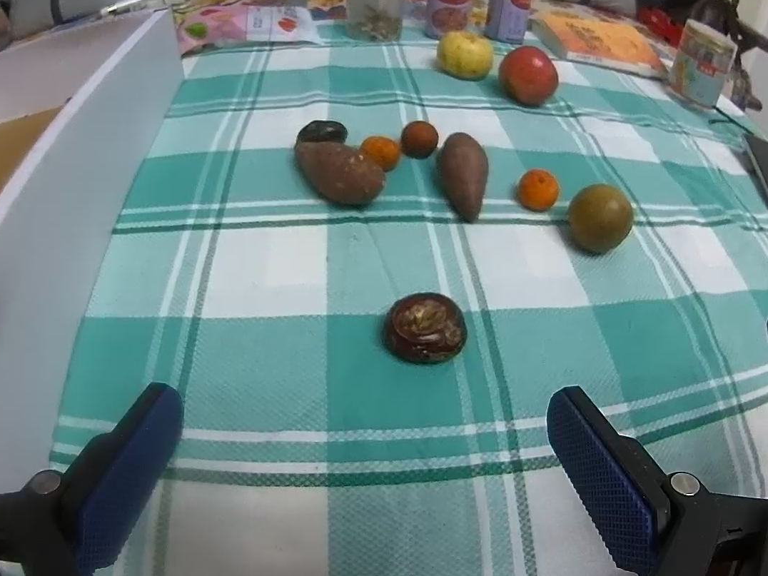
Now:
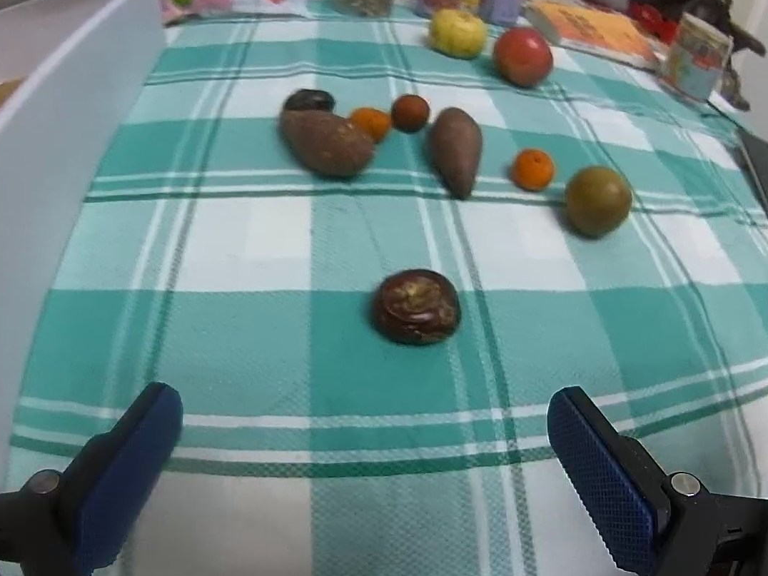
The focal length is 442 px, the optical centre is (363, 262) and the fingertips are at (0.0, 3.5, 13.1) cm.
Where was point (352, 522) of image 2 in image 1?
[365, 527]
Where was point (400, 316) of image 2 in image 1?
[409, 337]
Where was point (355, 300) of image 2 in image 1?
[368, 323]
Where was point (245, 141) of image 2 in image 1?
[262, 172]
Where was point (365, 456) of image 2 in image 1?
[377, 467]
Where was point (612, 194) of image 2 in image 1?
[614, 211]
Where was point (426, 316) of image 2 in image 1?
[433, 337]
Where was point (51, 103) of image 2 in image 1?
[78, 142]
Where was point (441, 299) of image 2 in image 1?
[447, 320]
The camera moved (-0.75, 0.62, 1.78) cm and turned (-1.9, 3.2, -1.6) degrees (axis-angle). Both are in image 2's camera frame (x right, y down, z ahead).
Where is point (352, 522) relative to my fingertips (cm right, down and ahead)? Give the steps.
In image 1: (365, 527)
Lens distortion: too large to triangulate
Estimated depth ≈ 16.0 cm
Right of the camera ≈ -0.4 cm
Down from the camera ≈ 10.7 cm
From the fingertips = (right, down, depth) − fingertips = (-0.4, 10.7, 16.0) − (0.0, 3.5, 13.1) = (-0.4, 7.2, 2.9) cm
Between the fingers? no
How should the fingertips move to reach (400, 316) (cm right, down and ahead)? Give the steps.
In image 1: (409, 337)
Lens distortion: small
With the camera's turn undone = (409, 337) rotated by (1.9, -3.2, 1.6) degrees = (382, 323)
Disparity in x = 382 − 400 = -18 px
Pixels from centre = 382 − 363 = 19 px
Depth = (focal length × move right − pixels from centre × move ahead) / disparity = (442 × (-0.75) − 19 × 1.78) / (-18) = (-331.5 − 33.82) / (-18) = -365.32 / (-18) = 20.3 cm
Right of the camera = (x − centre x) × depth / focal length = (400 − 363) × 20.3 / 442 = 1.7 cm
Down from the camera = (y − centre y) × depth / focal length = (316 − 262) × 20.3 / 442 = 2.5 cm
From the fingertips = (right, down, depth) − fingertips = (1.7, 2.5, 20.3) − (0.0, 3.5, 13.1) = (1.7, -1.0, 7.2) cm
Between the fingers? no
